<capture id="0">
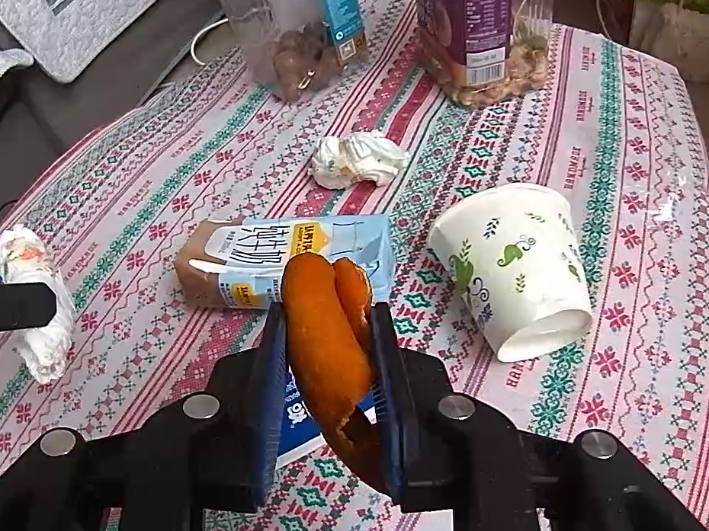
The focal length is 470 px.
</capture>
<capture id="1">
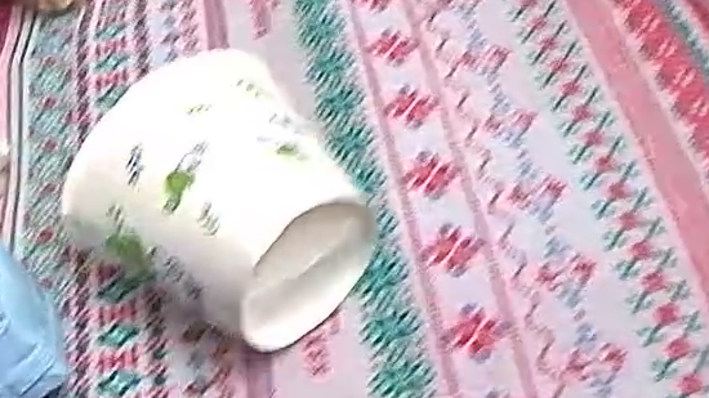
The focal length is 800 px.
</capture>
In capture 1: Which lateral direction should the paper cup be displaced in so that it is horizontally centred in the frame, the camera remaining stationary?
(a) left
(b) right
b
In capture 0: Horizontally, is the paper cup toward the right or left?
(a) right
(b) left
a
